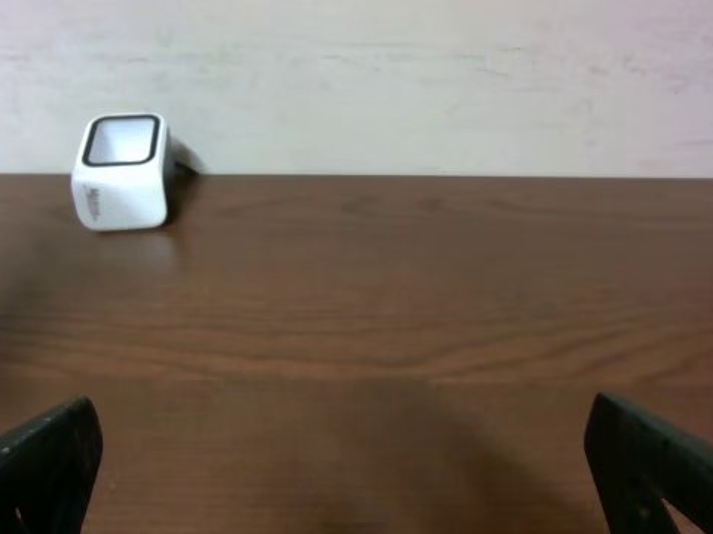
<question>Determine whether the spot at (704, 377) is positioned farther from the camera than the spot at (177, 456). Answer yes or no.</question>
<answer>Yes.</answer>
<question>Determine whether the spot at (97, 433) is positioned farther from the camera than the spot at (210, 55). Answer yes or no.</question>
<answer>No.</answer>
<question>Determine whether the spot at (189, 457) is positioned farther from the camera than the spot at (704, 149). Answer yes or no.</question>
<answer>No.</answer>
<question>Is the spot at (428, 422) out past 0.1 m from the camera? Answer yes or no.</question>
<answer>Yes.</answer>
<question>The spot at (428, 422) to the spot at (177, 456), how far? Measure in m. Round it. Digits only.</question>
<answer>0.15</answer>
